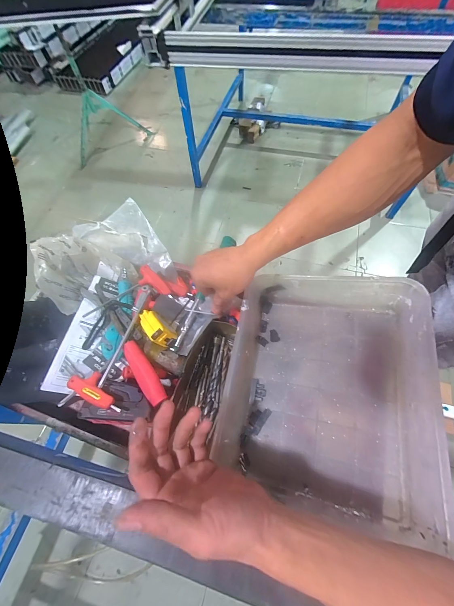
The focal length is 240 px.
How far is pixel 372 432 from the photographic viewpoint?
0.353 meters

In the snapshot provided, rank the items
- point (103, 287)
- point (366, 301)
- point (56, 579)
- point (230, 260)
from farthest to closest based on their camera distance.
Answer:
point (56, 579), point (103, 287), point (366, 301), point (230, 260)

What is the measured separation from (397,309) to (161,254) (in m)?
0.450

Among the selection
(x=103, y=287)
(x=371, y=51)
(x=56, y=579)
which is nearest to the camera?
(x=103, y=287)

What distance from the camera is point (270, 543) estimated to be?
7.78 inches

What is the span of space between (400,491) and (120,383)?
1.370 ft

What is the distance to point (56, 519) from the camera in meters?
0.254

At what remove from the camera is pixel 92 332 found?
1.374ft

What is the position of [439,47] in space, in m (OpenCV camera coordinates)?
(0.496, -0.597, 0.571)

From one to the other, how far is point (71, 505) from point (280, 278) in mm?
402

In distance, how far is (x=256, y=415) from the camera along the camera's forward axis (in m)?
0.406

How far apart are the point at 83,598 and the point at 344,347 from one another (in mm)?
1185

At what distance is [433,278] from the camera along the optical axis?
0.621 meters

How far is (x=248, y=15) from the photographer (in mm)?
920

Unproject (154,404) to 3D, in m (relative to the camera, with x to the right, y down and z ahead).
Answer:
(-0.111, 0.154, 0.372)

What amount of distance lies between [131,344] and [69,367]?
103mm

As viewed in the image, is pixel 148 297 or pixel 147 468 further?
pixel 148 297

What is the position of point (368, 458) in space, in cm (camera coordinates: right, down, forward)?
(19.8, 21.7, 34.2)

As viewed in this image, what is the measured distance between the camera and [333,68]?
25.39 inches

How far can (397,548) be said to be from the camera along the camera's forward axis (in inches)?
8.35

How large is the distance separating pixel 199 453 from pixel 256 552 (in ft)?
0.343

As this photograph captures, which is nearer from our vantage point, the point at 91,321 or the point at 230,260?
the point at 230,260
